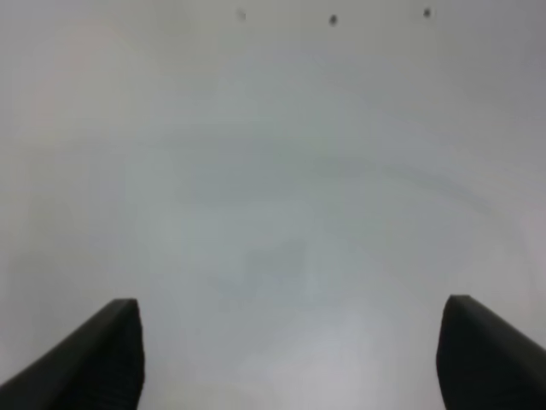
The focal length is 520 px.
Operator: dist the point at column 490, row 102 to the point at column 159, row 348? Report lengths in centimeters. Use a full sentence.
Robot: The direct distance between the point at column 490, row 102 and the point at column 159, row 348 works out to 19.7 cm.
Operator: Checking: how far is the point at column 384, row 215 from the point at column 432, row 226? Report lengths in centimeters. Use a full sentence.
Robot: From the point at column 384, row 215 to the point at column 432, row 226 it is 2.3 cm.
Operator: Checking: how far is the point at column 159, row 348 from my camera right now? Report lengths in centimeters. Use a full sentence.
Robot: The distance from the camera to the point at column 159, row 348 is 26.1 cm.
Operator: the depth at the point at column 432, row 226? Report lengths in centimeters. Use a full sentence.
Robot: The picture puts the point at column 432, row 226 at a depth of 24.8 cm.
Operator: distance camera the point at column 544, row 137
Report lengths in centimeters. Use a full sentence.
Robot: The point at column 544, row 137 lies at roughly 24.0 cm from the camera.
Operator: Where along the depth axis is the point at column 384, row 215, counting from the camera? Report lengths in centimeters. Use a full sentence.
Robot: The distance from the camera to the point at column 384, row 215 comes out to 24.8 cm.
